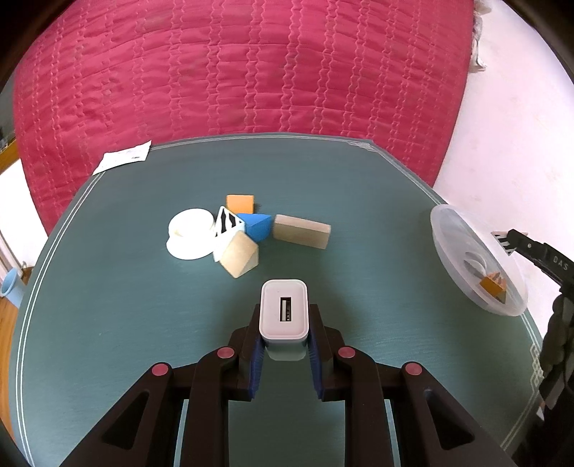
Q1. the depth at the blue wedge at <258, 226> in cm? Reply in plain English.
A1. The blue wedge at <258, 226> appears at a camera distance of 22.6 cm.

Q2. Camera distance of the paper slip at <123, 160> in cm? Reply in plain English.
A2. The estimated depth of the paper slip at <123, 160> from the camera is 37.0 cm.

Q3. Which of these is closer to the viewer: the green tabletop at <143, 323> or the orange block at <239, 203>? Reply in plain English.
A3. In this photo, of the green tabletop at <143, 323> and the orange block at <239, 203>, the one closer to the camera is the green tabletop.

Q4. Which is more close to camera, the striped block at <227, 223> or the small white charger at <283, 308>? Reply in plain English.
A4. Between the striped block at <227, 223> and the small white charger at <283, 308>, the one closer to the camera is the small white charger.

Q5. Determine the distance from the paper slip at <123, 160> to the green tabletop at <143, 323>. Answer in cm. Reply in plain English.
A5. The Euclidean distance from the paper slip at <123, 160> to the green tabletop at <143, 323> measures 42.7 cm.

